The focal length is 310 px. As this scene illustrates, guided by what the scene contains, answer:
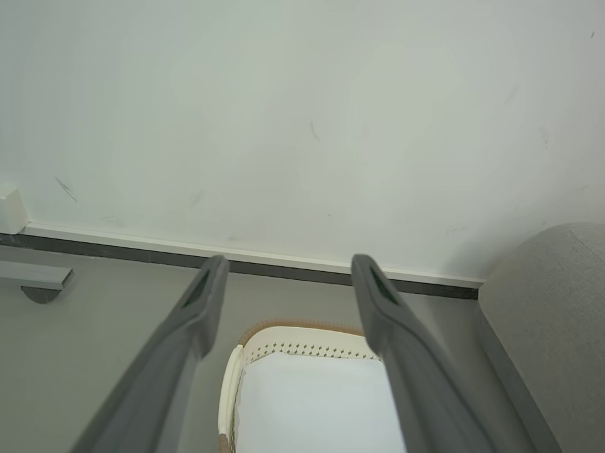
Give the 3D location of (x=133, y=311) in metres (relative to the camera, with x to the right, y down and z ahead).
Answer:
(-0.350, 0.176, 0.606)

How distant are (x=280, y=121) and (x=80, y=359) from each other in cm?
55.9

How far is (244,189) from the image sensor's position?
0.630 metres

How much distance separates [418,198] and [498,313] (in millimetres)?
276

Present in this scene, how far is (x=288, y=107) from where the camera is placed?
545mm

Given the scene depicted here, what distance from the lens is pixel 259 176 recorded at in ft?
2.020

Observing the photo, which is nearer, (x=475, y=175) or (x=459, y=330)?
(x=475, y=175)

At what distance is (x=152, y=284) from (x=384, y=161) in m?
0.563

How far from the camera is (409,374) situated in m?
0.066

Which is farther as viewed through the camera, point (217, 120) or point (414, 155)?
point (414, 155)

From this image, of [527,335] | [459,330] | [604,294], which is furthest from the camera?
[459,330]

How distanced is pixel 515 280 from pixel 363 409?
0.380 metres

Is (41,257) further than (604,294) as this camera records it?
Yes

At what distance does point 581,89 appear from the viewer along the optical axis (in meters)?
0.556

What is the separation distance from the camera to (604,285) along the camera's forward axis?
459mm

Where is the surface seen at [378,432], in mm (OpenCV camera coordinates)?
(115, 311, 450)

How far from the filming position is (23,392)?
1.439ft

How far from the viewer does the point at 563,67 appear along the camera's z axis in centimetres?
53.3

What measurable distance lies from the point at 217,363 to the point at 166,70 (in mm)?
520

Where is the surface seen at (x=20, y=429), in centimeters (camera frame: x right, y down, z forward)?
(-42.3, 30.6, 40.0)

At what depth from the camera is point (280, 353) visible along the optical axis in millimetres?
507

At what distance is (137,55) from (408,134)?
1.586 ft

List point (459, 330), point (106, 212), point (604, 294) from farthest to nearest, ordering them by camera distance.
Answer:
point (459, 330) → point (106, 212) → point (604, 294)
